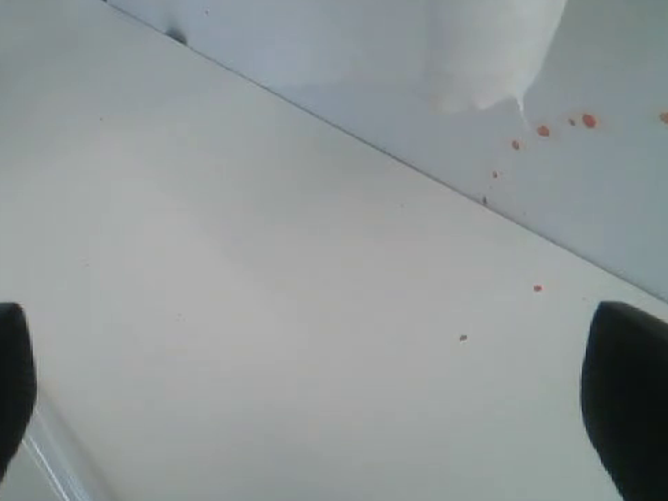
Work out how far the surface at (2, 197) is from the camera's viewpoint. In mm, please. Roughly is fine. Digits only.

515

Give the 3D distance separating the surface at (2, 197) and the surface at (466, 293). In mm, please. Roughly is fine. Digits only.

363

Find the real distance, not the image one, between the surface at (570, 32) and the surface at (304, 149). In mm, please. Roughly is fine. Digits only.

245

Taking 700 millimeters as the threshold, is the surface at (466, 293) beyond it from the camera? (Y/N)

N

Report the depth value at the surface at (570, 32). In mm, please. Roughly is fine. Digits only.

297

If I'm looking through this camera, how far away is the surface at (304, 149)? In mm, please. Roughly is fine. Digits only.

506

